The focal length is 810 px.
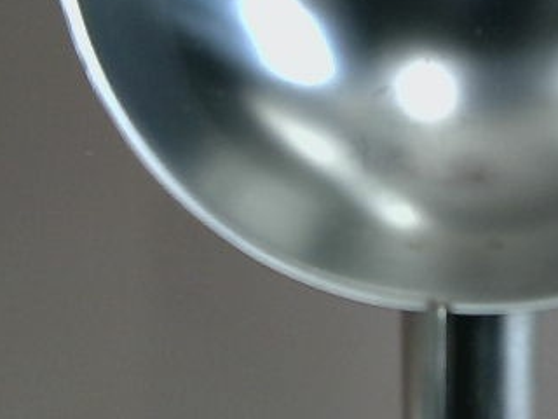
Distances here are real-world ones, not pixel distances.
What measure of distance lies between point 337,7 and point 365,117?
0.019 m

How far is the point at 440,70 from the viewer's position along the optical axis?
0.132 metres

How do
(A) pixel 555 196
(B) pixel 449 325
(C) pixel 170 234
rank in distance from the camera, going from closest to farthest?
(B) pixel 449 325 → (A) pixel 555 196 → (C) pixel 170 234

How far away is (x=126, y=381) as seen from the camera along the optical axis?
13.13 inches

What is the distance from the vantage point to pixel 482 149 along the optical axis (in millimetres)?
127

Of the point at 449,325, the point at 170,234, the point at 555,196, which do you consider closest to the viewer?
the point at 449,325

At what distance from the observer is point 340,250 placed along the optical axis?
0.112 meters

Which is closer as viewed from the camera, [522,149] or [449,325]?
[449,325]

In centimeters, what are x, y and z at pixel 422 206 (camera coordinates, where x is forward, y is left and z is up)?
(12.3, -2.2, 0.0)

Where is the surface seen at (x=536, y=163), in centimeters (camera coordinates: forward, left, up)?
(12.5, -4.1, 0.7)

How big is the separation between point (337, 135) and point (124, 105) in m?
0.035

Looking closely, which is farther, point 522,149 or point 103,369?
point 103,369

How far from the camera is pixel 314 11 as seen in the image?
132mm

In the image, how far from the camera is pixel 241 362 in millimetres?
330

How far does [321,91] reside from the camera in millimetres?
131

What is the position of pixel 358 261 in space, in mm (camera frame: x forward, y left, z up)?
(110, -11, -7)

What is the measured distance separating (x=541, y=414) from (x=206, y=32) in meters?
0.263

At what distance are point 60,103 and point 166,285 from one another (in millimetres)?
79

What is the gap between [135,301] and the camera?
324mm

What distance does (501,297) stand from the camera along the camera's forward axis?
3.96 inches

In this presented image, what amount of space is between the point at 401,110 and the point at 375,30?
0.048 ft

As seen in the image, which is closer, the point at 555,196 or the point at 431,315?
the point at 431,315
